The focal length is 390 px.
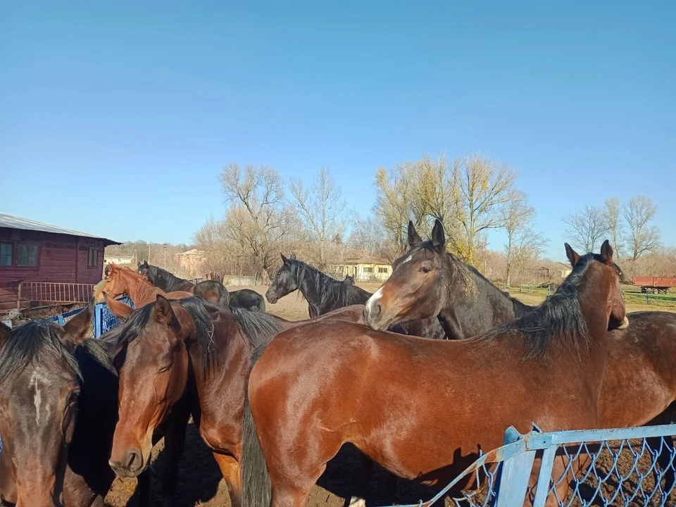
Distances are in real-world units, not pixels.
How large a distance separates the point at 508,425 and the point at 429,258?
1.53m

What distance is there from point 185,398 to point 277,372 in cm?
124

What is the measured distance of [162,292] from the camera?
27.6ft

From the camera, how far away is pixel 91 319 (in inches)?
94.2

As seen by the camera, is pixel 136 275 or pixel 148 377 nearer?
pixel 148 377

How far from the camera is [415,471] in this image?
210 centimetres

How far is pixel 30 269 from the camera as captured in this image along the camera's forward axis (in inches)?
677

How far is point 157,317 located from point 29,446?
86 centimetres

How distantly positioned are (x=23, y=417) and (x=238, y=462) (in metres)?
1.51

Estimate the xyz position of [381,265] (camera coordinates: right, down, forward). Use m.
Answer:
(5.28, 1.50, 47.53)

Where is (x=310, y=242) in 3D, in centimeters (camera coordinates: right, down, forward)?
(-260, -105, 3747)

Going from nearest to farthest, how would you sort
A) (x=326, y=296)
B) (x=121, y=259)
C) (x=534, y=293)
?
(x=326, y=296) → (x=534, y=293) → (x=121, y=259)

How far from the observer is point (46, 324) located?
2215 mm

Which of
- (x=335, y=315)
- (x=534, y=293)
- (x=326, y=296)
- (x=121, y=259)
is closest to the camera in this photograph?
(x=335, y=315)

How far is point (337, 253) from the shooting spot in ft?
122

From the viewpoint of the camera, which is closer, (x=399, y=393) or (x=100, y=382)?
(x=399, y=393)

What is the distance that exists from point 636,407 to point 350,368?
228cm

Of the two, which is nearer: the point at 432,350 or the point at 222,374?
the point at 432,350

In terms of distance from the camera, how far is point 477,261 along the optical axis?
2698cm

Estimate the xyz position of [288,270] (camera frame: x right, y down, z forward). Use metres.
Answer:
(-1.28, 0.43, 10.08)

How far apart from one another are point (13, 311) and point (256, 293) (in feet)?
18.7

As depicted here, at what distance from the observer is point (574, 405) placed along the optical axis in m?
2.16

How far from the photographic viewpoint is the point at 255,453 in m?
2.33
